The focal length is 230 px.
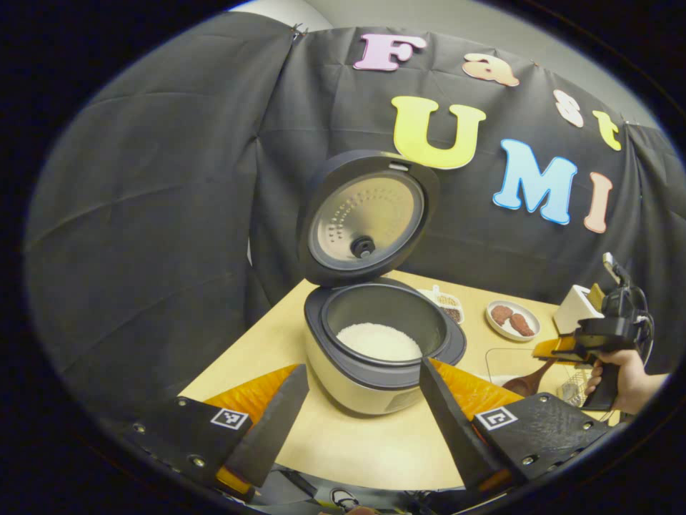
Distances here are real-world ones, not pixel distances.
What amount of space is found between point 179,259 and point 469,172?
1.11 meters

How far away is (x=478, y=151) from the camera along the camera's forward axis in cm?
65.7

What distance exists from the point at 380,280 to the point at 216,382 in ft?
1.39

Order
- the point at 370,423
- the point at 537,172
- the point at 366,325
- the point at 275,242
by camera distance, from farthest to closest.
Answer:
the point at 275,242 → the point at 537,172 → the point at 366,325 → the point at 370,423

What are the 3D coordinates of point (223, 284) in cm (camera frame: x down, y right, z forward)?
(12.2, -50.7, 86.5)

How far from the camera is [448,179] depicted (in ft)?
2.41

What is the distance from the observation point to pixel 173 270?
64.5cm

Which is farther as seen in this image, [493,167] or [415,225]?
[493,167]

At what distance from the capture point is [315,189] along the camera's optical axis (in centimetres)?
28.4

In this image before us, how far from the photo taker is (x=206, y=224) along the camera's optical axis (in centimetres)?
74.2

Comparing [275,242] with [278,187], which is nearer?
[278,187]

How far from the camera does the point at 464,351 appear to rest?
28.6cm

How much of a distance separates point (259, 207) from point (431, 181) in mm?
825

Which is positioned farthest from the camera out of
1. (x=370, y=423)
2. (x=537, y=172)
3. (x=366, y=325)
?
(x=537, y=172)

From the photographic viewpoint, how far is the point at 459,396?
81 mm

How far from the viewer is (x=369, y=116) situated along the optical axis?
28.63 inches

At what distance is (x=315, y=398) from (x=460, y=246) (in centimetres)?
77.7

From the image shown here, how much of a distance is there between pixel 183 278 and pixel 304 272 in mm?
605

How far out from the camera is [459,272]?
0.85 metres

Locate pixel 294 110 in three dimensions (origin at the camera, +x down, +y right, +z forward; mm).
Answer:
(-707, -223, 768)

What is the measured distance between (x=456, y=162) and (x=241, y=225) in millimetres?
898

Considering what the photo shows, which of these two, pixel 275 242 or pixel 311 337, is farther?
pixel 275 242

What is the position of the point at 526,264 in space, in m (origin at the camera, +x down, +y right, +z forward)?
(0.026, 0.779, 0.748)
